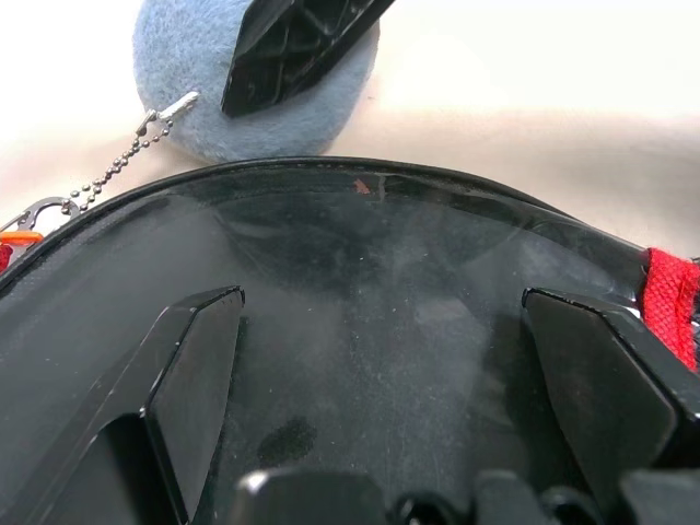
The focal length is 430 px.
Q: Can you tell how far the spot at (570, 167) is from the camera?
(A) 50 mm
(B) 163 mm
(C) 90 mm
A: (B)
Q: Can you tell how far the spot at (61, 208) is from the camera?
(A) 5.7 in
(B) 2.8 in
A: (A)
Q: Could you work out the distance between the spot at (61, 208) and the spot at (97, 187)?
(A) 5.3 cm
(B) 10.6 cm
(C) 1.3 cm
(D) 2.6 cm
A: (C)
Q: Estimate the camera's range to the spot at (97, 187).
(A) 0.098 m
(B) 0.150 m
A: (B)
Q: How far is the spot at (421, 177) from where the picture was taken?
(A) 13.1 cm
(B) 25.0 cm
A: (A)
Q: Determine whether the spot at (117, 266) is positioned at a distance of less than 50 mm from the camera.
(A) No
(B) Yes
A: (A)
